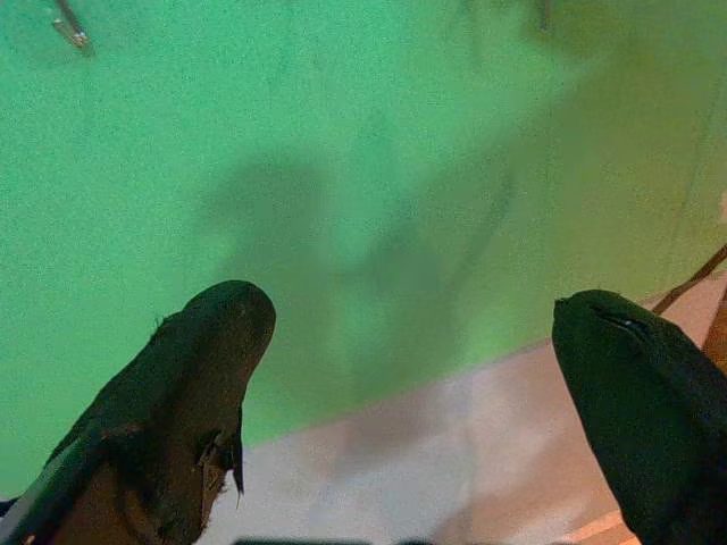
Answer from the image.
Depth of the spot at pixel (418, 80) from the viewer?
A: 5.2 in
B: 9.0 in
Answer: B: 9.0 in
How far do you reckon the spot at pixel (15, 144) is from the spot at pixel (93, 59)?
A: 1.1 in
B: 2.0 in
Answer: B: 2.0 in
Tell me how much more distant the spot at pixel (487, 237) is than the spot at pixel (654, 319).
A: 4.6 in
B: 8.8 in
Answer: B: 8.8 in
Distance from camera to the spot at pixel (344, 19): does it exceed 10 in?
A: No
B: Yes
Answer: A: No
What's nearer the camera in this picture, the spot at pixel (446, 100) or the spot at pixel (15, 144)?
A: the spot at pixel (446, 100)
B: the spot at pixel (15, 144)
Answer: B: the spot at pixel (15, 144)
